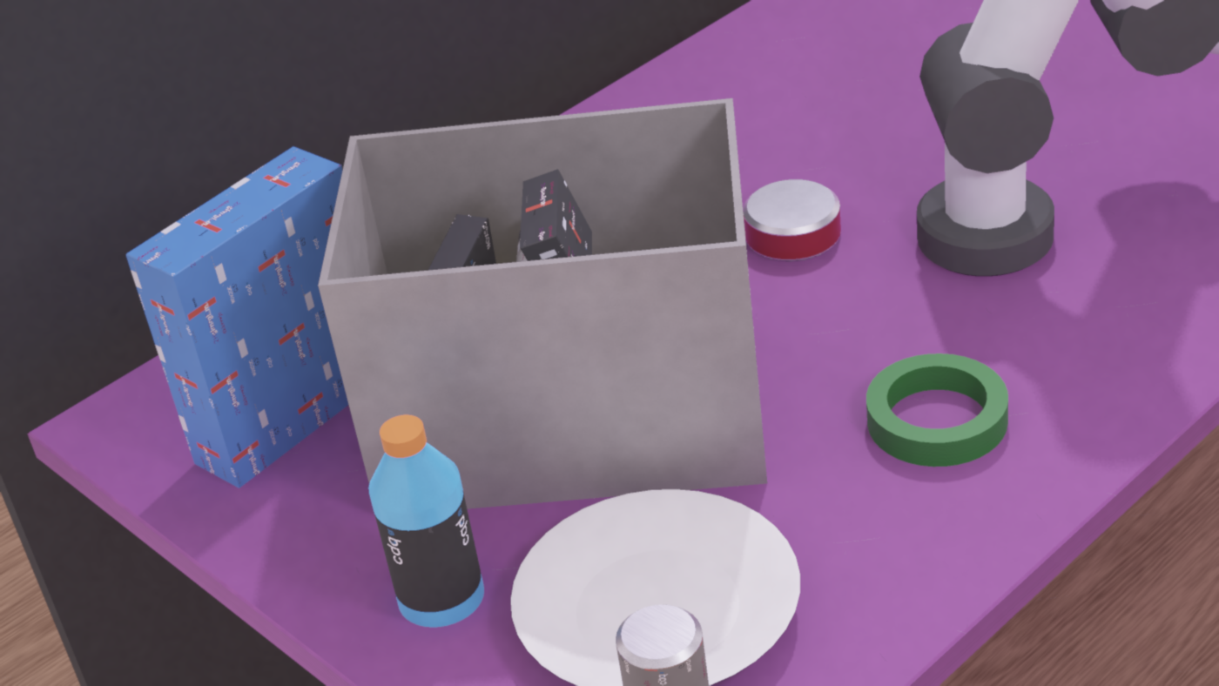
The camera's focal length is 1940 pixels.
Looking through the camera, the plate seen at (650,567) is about 1.40 m away.
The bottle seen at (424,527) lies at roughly 1.33 m from the camera.
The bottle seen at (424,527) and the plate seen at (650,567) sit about 0.18 m from each other.
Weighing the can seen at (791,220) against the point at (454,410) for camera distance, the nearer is the point at (454,410).
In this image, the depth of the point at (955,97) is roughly 1.55 m.
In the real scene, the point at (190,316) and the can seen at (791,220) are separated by 0.54 m, point to point.
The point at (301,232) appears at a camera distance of 1.50 m.
